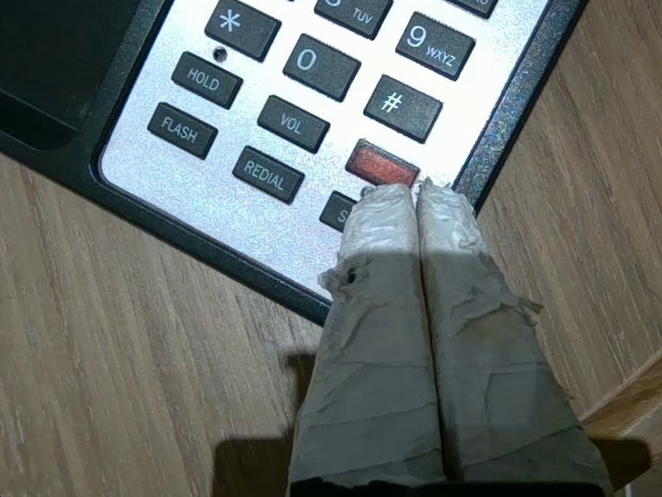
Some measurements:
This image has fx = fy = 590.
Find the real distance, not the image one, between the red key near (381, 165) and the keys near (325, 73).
My estimate is 2.4cm.

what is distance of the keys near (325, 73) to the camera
The camera is 12.8cm from the keys near (325, 73).

